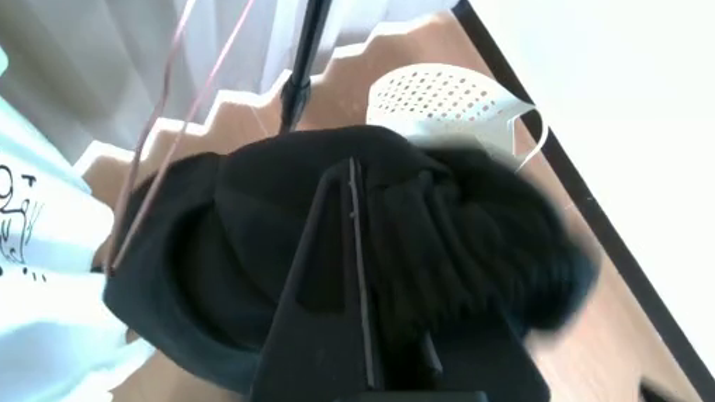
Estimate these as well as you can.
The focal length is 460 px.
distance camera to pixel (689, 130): 1.196 m
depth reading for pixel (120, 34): 0.852 m
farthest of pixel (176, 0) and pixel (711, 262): pixel (711, 262)
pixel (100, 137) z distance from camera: 1.117 m
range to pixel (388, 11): 1.413 m
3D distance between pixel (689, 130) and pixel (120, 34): 1.353 m
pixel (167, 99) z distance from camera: 1.167 m
